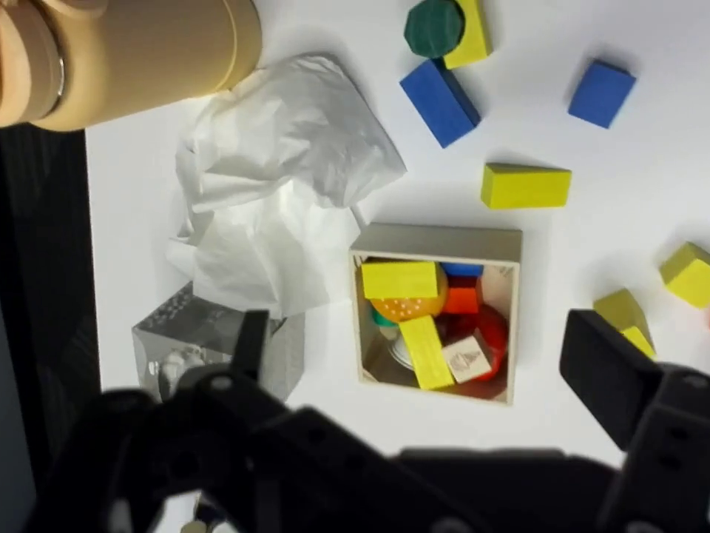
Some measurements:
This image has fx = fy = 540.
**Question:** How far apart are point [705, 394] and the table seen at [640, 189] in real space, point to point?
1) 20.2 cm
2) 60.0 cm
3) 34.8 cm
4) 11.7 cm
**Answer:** 3)

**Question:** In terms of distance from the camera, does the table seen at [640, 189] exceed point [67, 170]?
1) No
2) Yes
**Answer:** 1)

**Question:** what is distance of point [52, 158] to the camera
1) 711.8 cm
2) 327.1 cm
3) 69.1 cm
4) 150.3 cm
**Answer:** 4)

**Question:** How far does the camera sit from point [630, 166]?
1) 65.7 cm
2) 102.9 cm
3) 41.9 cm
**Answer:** 3)

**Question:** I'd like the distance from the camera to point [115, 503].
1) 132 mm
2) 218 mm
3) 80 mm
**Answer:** 3)

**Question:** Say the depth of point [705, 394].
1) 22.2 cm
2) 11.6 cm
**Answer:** 2)

